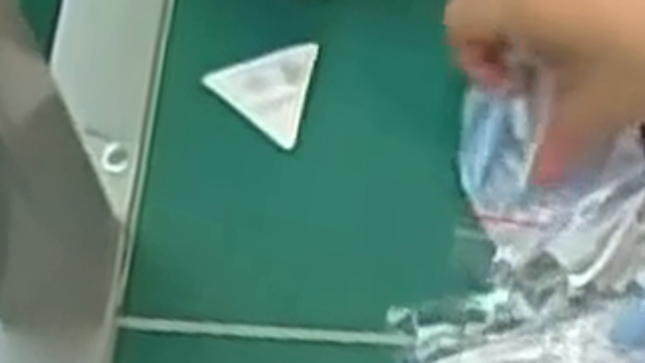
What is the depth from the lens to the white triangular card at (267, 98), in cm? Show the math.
Edge pixels: (201, 82), (312, 82)
True size across the line of sight ~ 4.1 cm
Apparent size = 312 - 201 = 111 px
Focal length ~ 1560 px
Distance = focal length * true size / apparent size = 1560 * 4.1 / 111 = 57.6 cm
